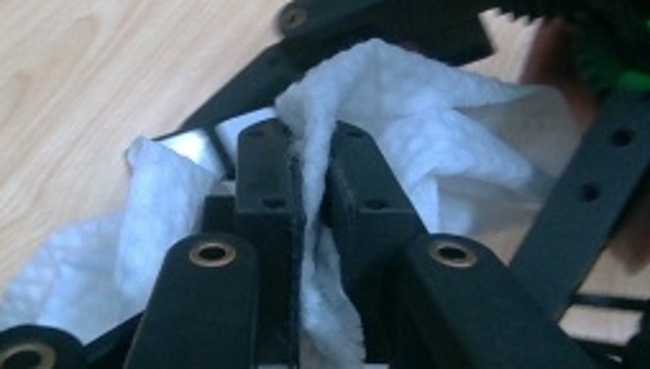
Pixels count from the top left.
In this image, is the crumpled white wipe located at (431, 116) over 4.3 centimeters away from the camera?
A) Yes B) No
A
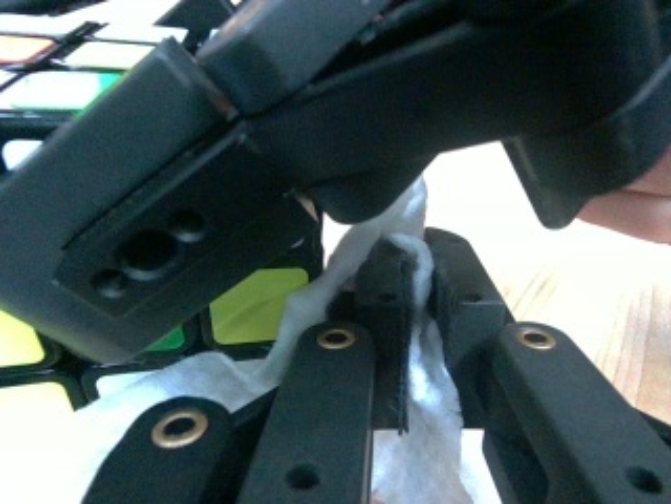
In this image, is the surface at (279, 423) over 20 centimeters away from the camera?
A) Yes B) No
B
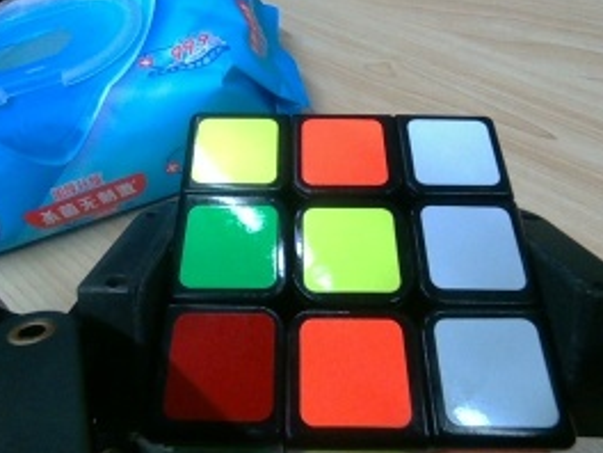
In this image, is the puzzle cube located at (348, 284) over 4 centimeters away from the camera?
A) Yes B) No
A
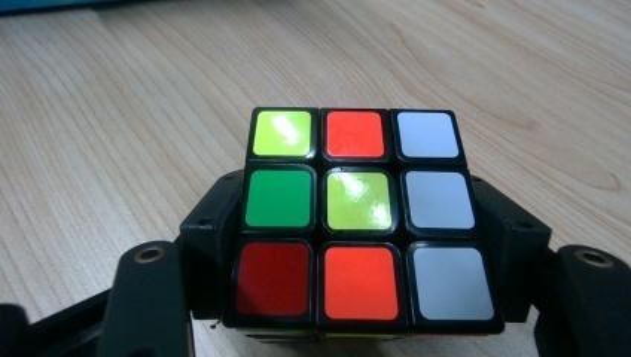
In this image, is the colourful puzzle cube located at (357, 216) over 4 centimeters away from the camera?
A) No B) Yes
B
